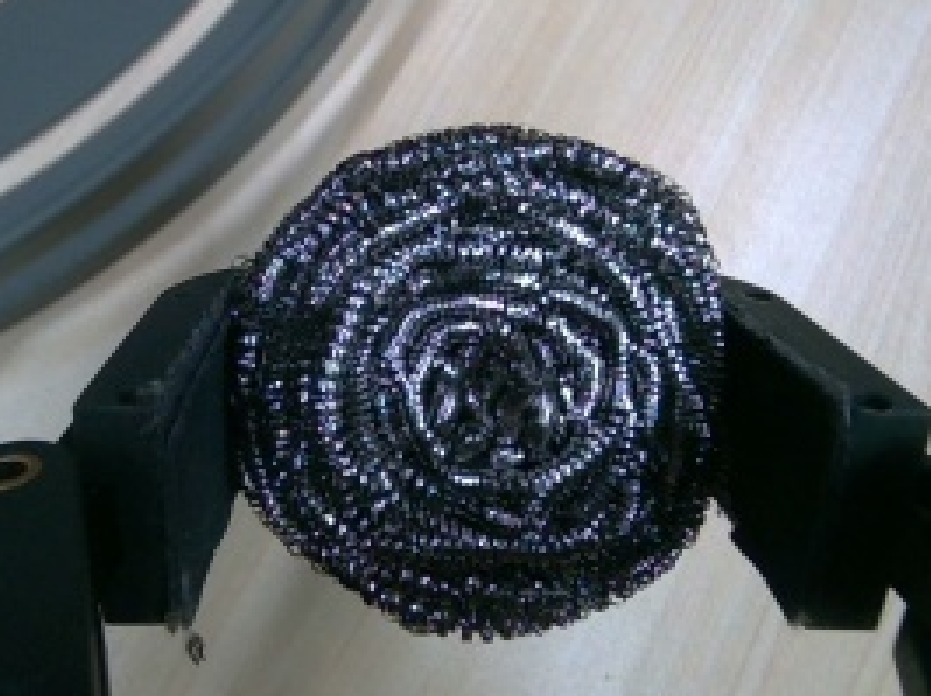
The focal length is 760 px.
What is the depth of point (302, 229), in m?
0.085
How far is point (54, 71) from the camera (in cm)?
17.7
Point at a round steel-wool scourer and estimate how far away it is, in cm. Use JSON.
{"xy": [481, 341], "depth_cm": 8.1}
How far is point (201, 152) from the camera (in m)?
0.161
